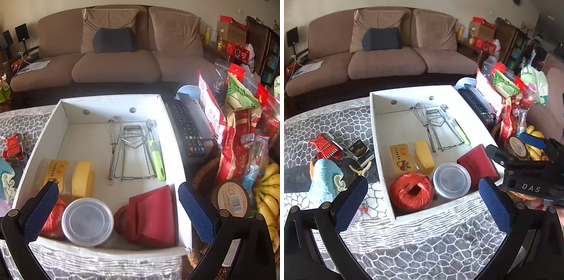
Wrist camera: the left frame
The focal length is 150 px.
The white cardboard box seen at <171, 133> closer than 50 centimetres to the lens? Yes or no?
Yes
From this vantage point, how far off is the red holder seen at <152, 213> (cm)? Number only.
23.5
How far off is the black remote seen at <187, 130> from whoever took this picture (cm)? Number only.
31.9
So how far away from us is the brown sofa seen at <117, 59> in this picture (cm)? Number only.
94.9
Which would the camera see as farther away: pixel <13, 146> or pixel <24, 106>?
pixel <24, 106>
